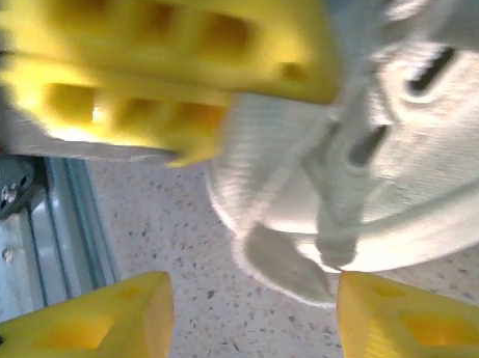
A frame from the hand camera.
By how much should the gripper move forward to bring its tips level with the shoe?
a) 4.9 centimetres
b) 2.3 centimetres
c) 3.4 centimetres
c
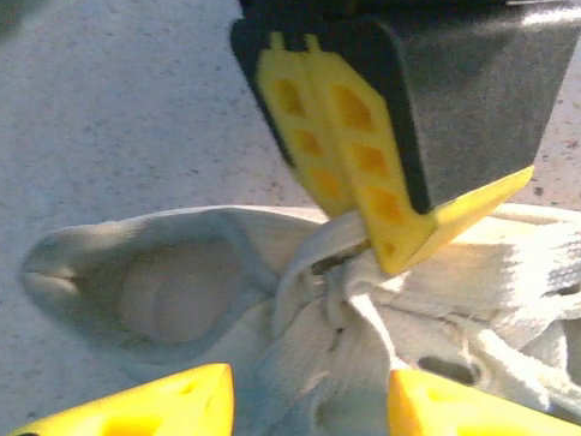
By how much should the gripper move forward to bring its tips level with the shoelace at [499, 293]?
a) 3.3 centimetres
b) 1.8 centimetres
a
